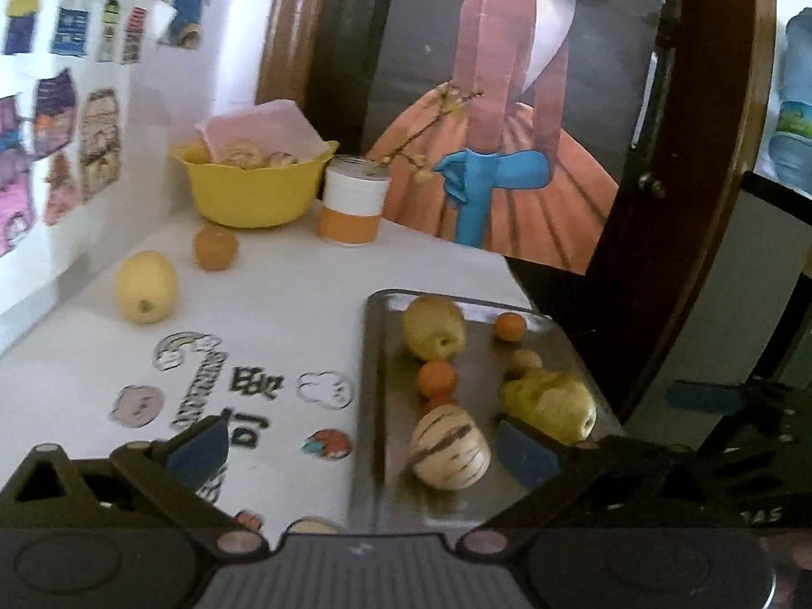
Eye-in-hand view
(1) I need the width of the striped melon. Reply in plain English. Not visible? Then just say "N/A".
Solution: Somewhere near 44 millimeters.
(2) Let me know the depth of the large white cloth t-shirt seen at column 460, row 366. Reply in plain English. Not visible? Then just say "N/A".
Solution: N/A
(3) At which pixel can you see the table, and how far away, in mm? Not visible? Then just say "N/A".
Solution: column 274, row 294, 396 millimeters
